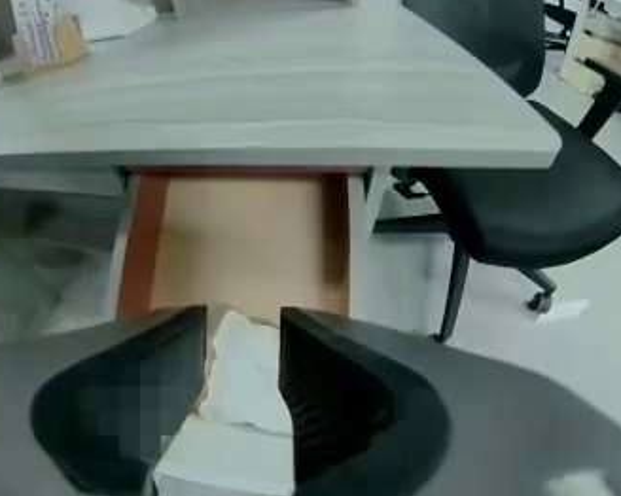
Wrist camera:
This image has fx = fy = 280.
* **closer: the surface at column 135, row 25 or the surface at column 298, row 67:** the surface at column 298, row 67
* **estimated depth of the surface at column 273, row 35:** 224mm
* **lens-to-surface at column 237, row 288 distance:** 254mm
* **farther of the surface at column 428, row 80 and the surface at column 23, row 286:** the surface at column 23, row 286
